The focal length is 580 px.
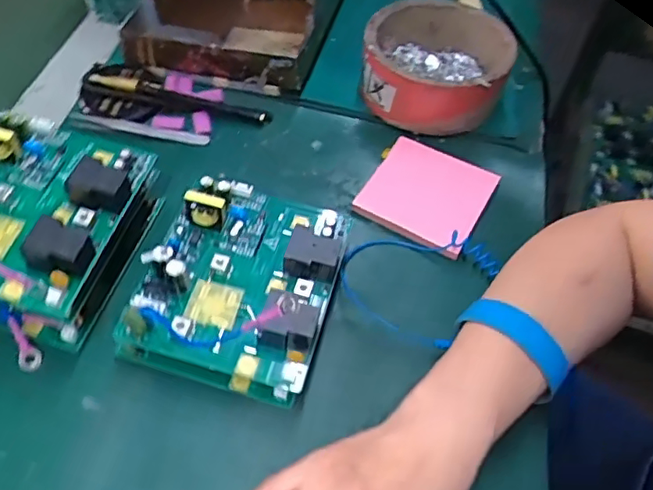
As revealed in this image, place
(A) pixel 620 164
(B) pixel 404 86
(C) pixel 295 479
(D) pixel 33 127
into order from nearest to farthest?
(C) pixel 295 479 < (D) pixel 33 127 < (B) pixel 404 86 < (A) pixel 620 164

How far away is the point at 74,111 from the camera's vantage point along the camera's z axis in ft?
1.521

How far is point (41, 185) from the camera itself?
37.3cm

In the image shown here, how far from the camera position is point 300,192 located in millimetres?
458

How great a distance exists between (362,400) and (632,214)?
0.202 m

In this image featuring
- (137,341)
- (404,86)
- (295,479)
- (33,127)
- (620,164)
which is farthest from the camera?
(620,164)

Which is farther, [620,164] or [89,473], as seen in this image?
[620,164]

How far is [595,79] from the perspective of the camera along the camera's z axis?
113.0 cm

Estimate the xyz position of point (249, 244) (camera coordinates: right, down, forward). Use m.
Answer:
(-0.050, 0.000, 0.380)

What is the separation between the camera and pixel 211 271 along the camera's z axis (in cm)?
36.5

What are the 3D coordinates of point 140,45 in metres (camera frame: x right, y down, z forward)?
(-0.156, -0.168, 0.488)

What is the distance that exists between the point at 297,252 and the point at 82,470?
172 millimetres

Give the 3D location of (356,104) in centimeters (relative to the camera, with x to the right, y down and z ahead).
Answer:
(2.6, -12.2, 50.6)

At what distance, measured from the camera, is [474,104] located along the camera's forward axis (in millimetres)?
472

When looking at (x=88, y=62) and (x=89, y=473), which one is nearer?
(x=89, y=473)

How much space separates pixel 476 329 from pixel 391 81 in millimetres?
222

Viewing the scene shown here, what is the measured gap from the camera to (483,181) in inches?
18.52

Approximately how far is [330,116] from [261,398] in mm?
255

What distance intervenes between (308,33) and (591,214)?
0.905 feet

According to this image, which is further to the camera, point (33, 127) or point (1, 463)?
point (33, 127)

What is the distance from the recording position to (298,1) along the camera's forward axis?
48.4cm

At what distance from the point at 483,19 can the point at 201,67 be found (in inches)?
10.36

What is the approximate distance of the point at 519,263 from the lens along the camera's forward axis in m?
0.371
